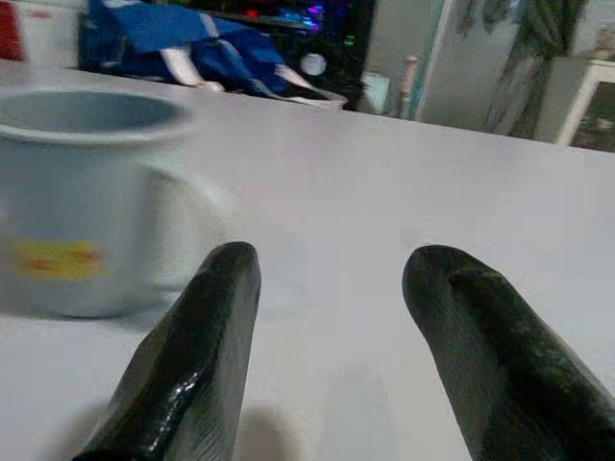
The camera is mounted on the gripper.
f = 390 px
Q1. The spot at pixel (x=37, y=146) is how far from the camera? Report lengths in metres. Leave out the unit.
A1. 0.12

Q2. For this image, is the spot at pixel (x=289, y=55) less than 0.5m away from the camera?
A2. No

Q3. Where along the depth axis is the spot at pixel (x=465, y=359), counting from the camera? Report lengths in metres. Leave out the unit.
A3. 0.07

